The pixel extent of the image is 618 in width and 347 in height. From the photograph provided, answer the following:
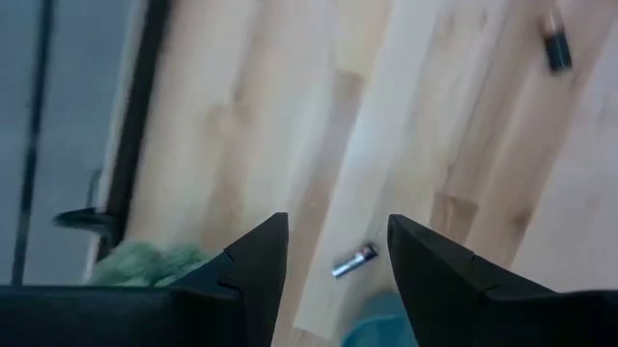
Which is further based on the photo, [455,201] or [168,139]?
[168,139]

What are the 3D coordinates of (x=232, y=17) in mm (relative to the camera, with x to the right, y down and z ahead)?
(-83, -167, 325)

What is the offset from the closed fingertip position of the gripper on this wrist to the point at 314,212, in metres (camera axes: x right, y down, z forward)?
(-0.008, 0.017, 0.210)

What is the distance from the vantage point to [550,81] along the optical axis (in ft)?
0.866

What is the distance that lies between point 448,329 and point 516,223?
258mm

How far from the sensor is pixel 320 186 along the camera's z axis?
31.7cm

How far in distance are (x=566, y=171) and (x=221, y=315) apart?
320mm

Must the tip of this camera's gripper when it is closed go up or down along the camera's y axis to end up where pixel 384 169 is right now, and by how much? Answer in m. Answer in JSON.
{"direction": "up", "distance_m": 0.026}

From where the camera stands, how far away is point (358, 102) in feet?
0.991

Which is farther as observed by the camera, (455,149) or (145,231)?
(145,231)

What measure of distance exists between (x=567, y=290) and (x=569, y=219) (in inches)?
2.50

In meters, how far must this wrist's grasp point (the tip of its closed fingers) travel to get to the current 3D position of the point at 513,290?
0.058

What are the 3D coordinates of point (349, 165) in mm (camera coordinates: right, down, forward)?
(36, -11, 309)

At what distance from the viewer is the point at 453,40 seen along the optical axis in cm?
27.9

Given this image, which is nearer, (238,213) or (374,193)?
(374,193)

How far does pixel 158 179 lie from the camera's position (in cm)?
35.9

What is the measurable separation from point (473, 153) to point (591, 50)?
12.2 centimetres

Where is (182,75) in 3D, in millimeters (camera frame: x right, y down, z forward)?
(-142, -112, 343)

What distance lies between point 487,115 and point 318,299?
24.1 centimetres

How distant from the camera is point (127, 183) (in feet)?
1.193

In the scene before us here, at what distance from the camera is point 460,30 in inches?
10.92

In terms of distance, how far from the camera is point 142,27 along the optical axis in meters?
0.334

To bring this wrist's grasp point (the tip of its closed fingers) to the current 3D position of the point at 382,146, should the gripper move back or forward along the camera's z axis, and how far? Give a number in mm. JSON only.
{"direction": "forward", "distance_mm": 190}

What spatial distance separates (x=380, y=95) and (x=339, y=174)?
0.281ft

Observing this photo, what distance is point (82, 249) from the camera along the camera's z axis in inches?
15.39
